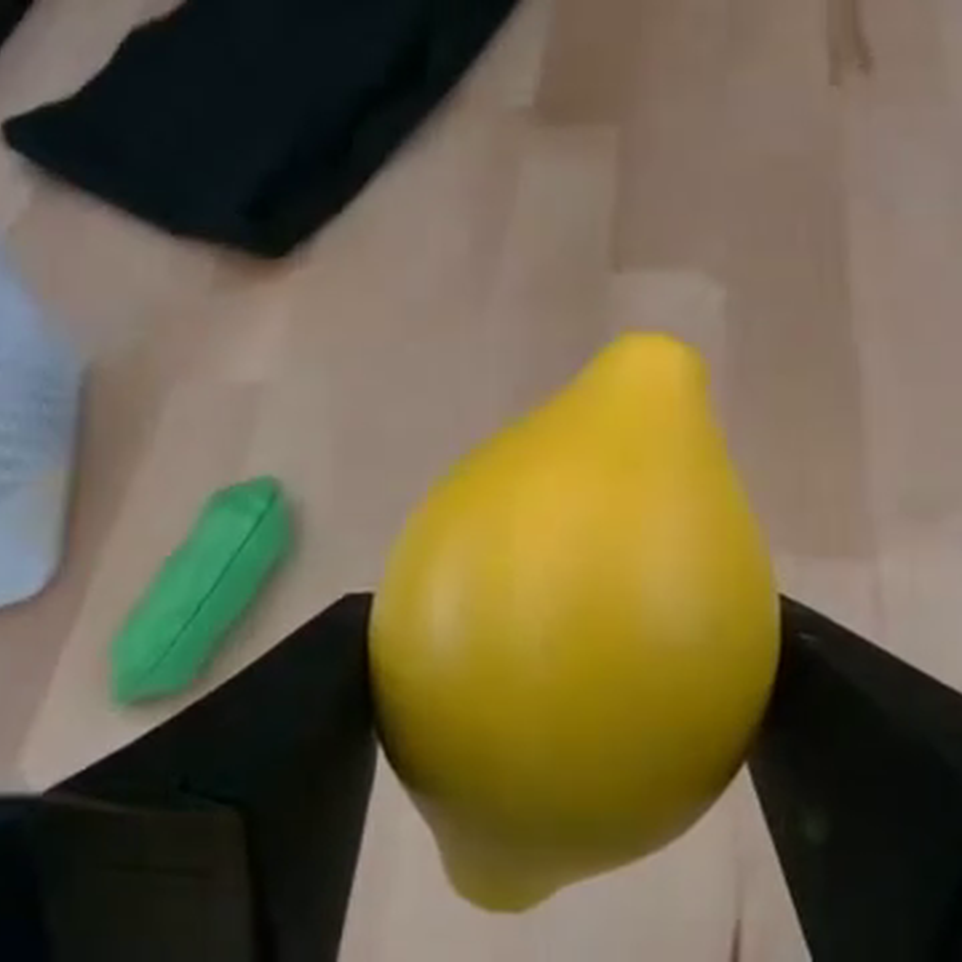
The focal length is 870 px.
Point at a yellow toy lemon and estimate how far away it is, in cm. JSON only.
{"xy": [573, 626], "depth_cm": 7.6}
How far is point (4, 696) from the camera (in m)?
0.309
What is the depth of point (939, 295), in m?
0.324
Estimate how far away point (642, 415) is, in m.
0.085
